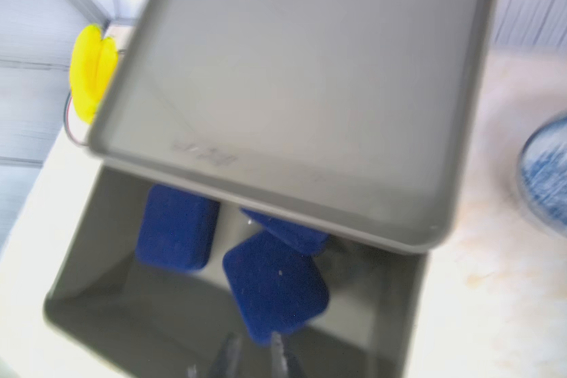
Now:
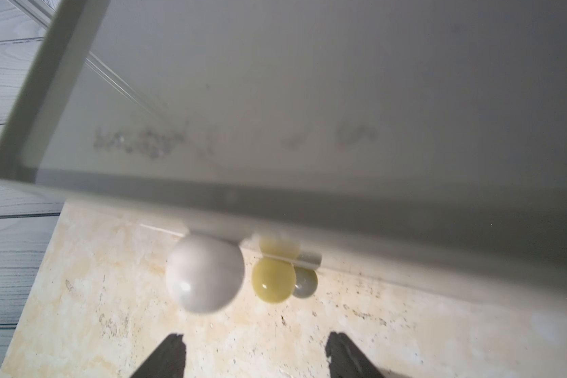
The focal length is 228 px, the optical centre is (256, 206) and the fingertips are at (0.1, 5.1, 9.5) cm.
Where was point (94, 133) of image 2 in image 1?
[171, 136]
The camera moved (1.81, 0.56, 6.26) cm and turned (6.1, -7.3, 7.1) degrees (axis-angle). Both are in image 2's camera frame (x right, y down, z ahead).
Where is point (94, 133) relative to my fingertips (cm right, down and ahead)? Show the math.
Match in image 1: (171, 136)
Lens distortion: small
Without the rotation = (171, 136) rotated by (-6.1, 7.3, -7.1) degrees = (198, 172)
Disparity in x = 198 - 94 = 104 px
Pixels from centre = 198 - 256 = -58 px
Depth = (focal length * move right - pixels from centre * move ahead) / disparity = (228 * 1.81 - (-58) * 6.26) / 104 = (412.68 - (-363.08)) / 104 = 775.76 / 104 = 7.5 cm
Right of the camera = (x - centre x) * depth / focal length = (94 - 256) * 7.5 / 228 = -5.3 cm
Down from the camera = (y - centre y) * depth / focal length = (133 - 206) * 7.5 / 228 = -2.4 cm
Offset = (right, down, depth) - fingertips = (-5.3, -2.4, 7.5) - (0.1, 5.1, 9.5) = (-5.4, -7.5, -2.0) cm
Is that point where the fingertips would close? no
